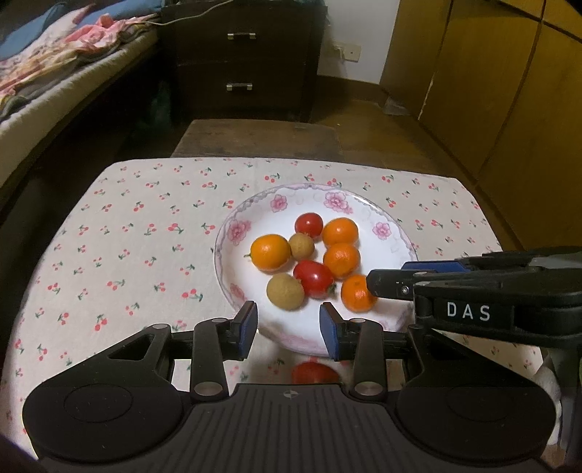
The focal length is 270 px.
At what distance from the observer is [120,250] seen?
253mm

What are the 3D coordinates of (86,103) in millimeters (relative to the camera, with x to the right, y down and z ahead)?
(-392, -274, 359)

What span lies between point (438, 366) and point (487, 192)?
0.874 metres

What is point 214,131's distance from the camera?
1.474 feet

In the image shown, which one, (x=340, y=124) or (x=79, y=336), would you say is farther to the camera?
(x=340, y=124)

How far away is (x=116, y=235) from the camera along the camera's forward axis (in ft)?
0.867

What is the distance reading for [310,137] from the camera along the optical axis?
1.512ft

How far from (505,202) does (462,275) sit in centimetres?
76.6

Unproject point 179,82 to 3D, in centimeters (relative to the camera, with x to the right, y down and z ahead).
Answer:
(-40.2, -59.5, 80.2)

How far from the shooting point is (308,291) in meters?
0.228

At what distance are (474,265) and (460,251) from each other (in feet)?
0.562

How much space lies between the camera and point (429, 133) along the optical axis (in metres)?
0.945

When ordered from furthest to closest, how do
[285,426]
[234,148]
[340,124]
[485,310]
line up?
[340,124], [234,148], [485,310], [285,426]

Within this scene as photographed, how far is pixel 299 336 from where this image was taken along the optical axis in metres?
0.206

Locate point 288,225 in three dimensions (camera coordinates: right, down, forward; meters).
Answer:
(-0.001, -0.021, 0.289)

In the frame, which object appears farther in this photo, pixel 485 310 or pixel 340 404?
pixel 485 310

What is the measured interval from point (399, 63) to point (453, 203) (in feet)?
3.575

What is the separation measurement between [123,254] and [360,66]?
57.24 inches

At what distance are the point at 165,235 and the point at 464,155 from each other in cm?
93.9

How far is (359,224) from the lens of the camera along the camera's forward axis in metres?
0.293

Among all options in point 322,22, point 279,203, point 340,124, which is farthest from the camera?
point 340,124

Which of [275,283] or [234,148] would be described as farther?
[234,148]

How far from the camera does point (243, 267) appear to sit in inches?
9.63
